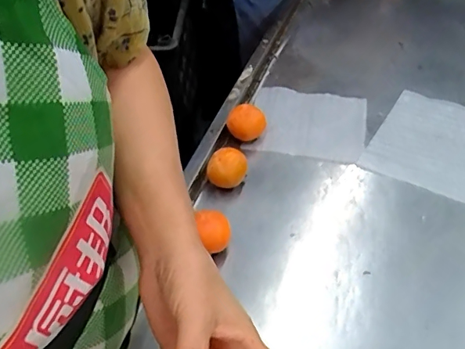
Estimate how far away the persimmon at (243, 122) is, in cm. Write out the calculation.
Edge pixels: (225, 123), (266, 123)
Actual span ~ 5.9 cm
Span in the image = 266 - 225 = 41 px
Focal length ~ 460 px
Distance = focal length * actual span / span in the image = 460 * 5.9 / 41 = 66.2 cm
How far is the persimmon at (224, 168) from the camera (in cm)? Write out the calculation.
Edge pixels: (226, 147), (226, 189)
Actual span ~ 5.6 cm
Span in the image = 189 - 147 = 42 px
Distance = focal length * actual span / span in the image = 460 * 5.6 / 42 = 61.3 cm
